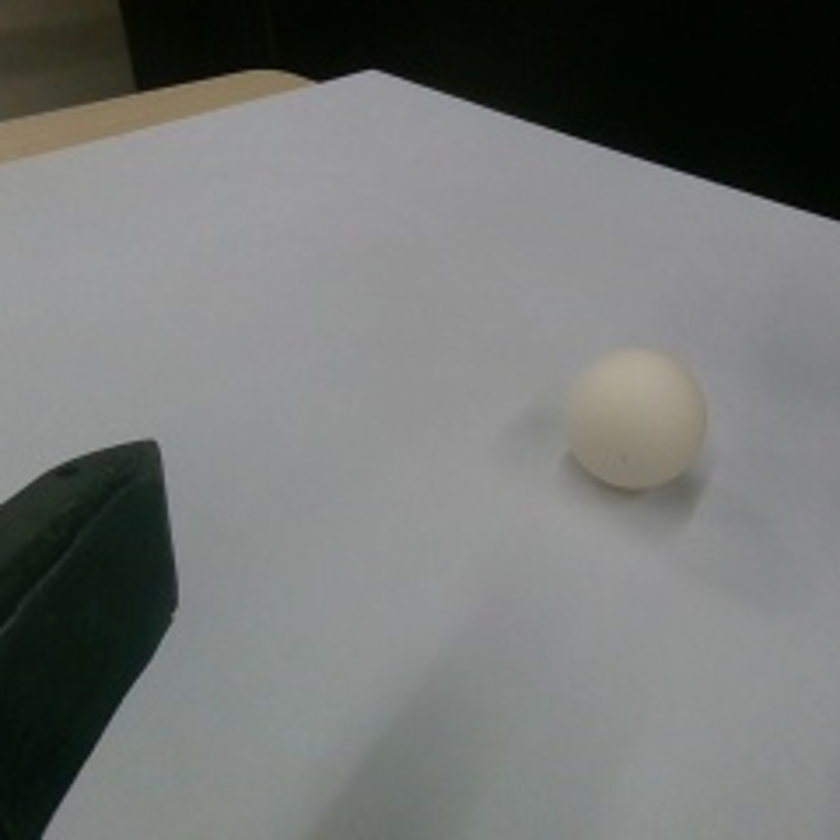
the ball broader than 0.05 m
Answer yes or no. no
